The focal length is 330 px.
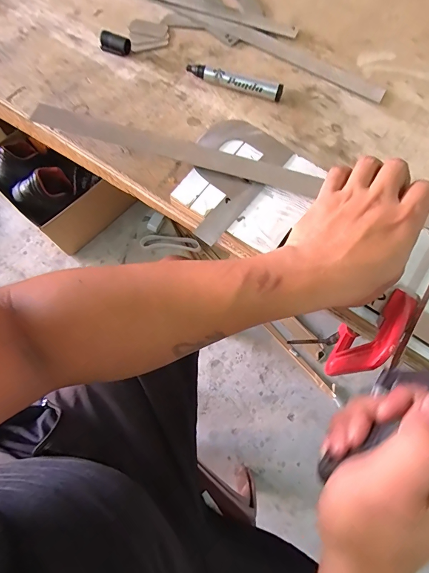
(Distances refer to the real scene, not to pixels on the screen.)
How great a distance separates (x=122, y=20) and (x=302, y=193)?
0.330 metres

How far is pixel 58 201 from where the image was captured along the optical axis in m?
0.987

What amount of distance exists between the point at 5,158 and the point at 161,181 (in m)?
0.917

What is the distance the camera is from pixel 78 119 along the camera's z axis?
37.5 cm

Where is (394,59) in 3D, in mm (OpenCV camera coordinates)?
(231, -290, 419)

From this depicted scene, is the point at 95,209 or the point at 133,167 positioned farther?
the point at 95,209

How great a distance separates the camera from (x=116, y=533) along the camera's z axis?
28.7cm

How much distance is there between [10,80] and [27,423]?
420 mm

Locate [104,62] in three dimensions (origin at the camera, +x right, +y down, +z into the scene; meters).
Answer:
(-0.136, -0.277, 0.404)

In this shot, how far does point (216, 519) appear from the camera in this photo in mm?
487

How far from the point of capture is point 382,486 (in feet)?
0.542

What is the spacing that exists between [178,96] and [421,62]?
314mm

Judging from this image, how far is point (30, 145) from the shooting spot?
101.7 cm

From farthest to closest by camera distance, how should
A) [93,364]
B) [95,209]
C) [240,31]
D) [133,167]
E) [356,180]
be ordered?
[95,209], [240,31], [133,167], [356,180], [93,364]

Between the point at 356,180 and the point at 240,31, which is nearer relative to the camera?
the point at 356,180

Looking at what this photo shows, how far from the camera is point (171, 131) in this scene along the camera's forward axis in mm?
378

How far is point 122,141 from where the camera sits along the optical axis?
0.369 m

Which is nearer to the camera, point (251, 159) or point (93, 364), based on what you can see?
point (93, 364)

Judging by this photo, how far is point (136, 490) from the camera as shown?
0.342m

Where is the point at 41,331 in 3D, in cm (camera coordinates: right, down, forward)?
(-12.2, 3.1, 23.0)

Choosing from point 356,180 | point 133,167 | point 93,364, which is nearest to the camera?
point 93,364

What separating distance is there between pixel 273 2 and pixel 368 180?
33.6 centimetres
